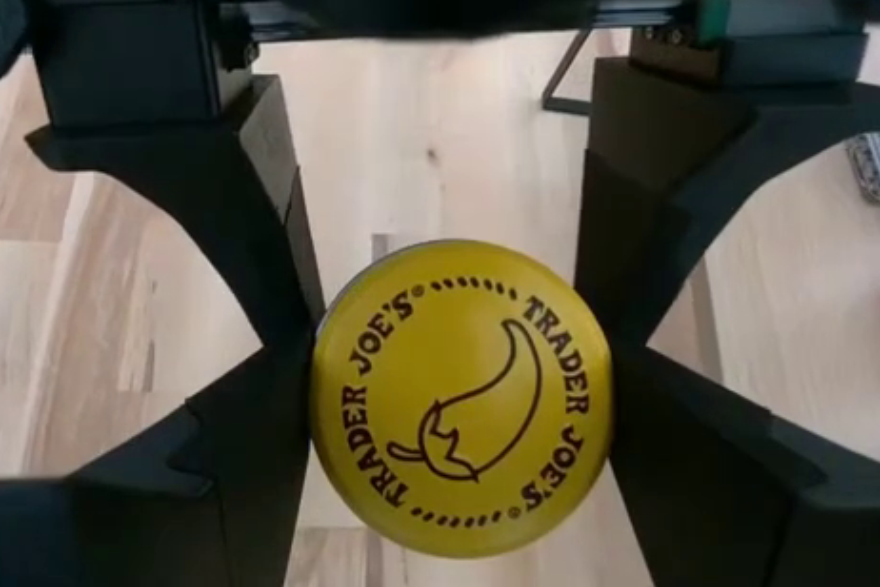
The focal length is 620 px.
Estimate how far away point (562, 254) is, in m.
0.40
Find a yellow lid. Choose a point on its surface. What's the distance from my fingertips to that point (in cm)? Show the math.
Where the fingertips would meet: at (460, 357), depth ≈ 10.9 cm
Yellow lid: at (460, 399), depth ≈ 9.2 cm
Forward = object depth - fingertip depth = 9.2 - 10.9 = -1.7 cm
Right of the fingertips ≈ -0.2 cm
Down from the fingertips ≈ 0.3 cm
Distance = sqrt(forward^2 + right^2 + down^2) = sqrt((-1.7)^2 + (-0.2)^2 + 0.3^2) = 1.7 cm
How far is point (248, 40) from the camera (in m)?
0.10
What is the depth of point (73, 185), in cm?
36.5
